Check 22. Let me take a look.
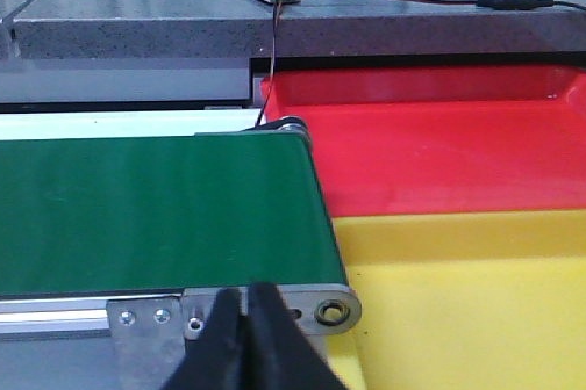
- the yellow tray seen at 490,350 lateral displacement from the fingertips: Right: 0.130 m
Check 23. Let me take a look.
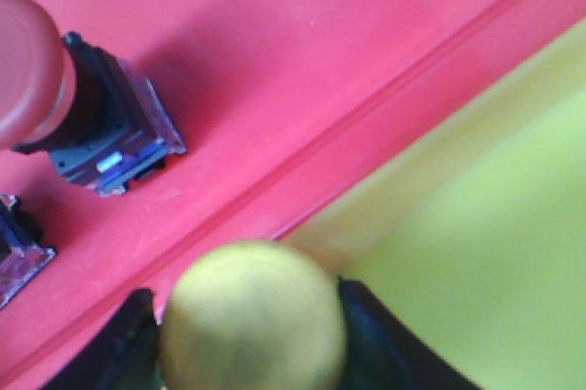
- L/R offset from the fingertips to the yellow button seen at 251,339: Left: 0.001 m
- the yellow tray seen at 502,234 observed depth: 0.167 m
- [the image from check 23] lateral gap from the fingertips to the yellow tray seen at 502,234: Right: 0.072 m
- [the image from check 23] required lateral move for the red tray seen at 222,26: Left
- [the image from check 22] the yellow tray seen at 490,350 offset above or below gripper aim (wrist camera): Down: 0.128 m
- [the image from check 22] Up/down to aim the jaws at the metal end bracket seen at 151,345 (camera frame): Down
